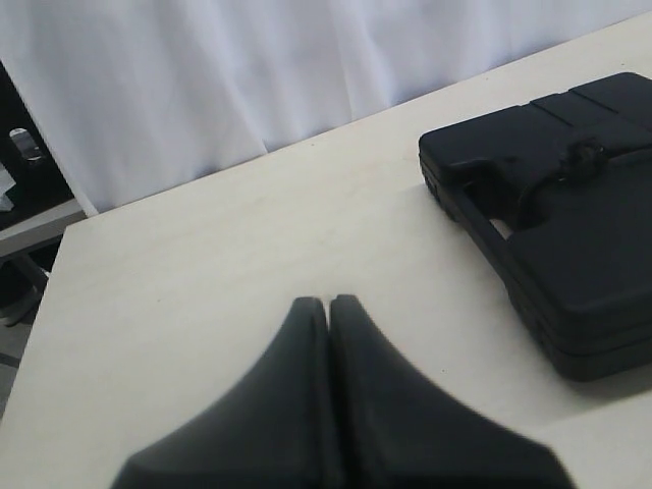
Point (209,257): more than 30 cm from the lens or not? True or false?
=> true
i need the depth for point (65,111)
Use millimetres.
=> 602 mm
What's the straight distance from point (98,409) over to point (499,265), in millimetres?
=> 308 mm
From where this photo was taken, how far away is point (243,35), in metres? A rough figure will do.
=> 0.62 m
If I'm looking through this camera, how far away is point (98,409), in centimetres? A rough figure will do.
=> 38 cm
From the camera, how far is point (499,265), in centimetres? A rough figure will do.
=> 33 cm
